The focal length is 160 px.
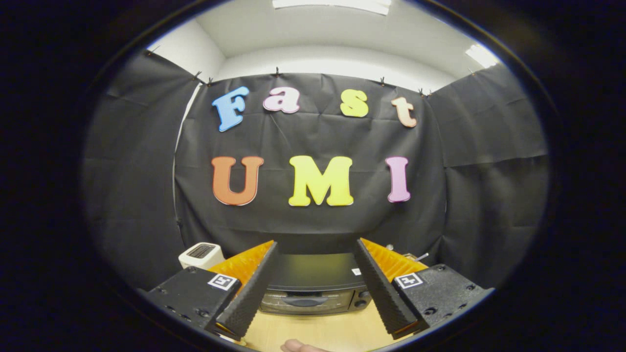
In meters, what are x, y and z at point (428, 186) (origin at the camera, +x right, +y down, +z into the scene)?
(0.779, 0.060, 0.900)

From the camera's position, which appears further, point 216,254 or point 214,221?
point 214,221

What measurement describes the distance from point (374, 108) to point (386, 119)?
12.6cm

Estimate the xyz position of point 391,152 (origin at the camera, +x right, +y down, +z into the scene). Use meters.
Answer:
(0.478, -0.195, 0.926)

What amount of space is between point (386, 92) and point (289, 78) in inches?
32.25

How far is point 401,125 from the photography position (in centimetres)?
98.0

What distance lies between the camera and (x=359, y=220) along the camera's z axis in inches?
32.05

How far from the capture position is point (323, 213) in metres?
0.817

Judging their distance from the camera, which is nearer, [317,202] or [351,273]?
[351,273]

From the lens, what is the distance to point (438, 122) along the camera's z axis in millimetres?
983

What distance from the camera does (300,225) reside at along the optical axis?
2.585ft

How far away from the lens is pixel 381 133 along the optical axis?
37.62 inches

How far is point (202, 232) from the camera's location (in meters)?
0.684

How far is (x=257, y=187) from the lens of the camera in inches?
31.56

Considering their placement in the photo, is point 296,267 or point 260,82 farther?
point 260,82

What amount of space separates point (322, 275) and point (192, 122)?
1199mm

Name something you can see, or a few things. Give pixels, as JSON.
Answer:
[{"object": "wooden table", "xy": [337, 330]}, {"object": "handle bar", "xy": [303, 301]}]

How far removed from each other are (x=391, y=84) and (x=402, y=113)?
448 mm
